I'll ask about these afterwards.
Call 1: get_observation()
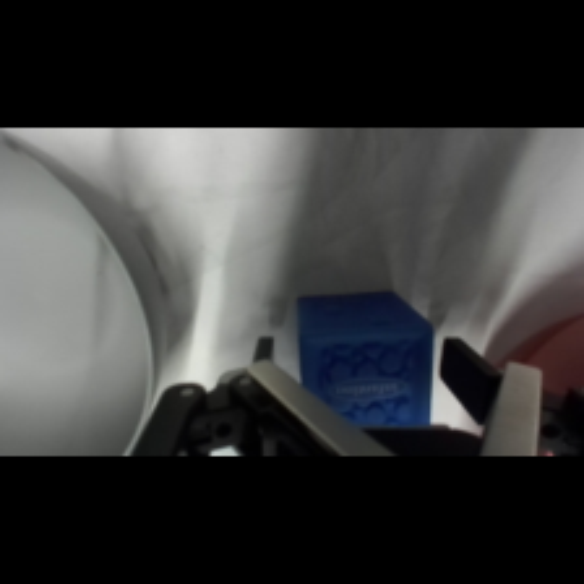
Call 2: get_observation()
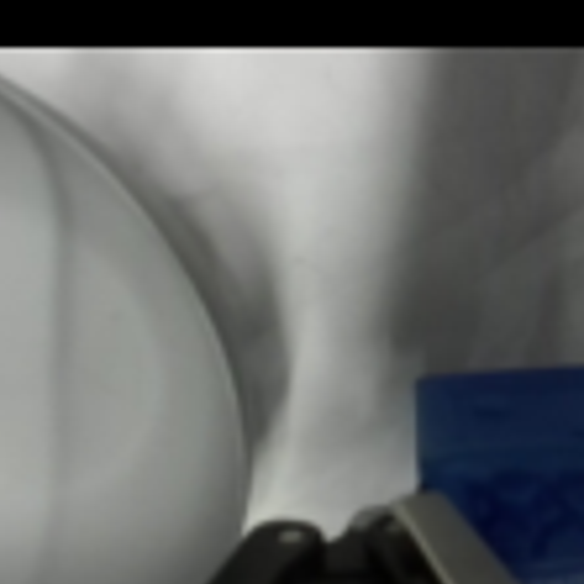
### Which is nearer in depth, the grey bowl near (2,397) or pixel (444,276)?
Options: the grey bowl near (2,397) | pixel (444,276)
pixel (444,276)

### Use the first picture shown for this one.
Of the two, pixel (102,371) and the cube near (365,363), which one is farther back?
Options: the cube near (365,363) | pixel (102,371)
pixel (102,371)

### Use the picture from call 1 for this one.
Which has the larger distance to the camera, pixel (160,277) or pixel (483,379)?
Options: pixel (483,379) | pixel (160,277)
pixel (160,277)

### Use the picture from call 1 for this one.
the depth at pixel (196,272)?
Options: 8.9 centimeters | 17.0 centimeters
17.0 centimeters

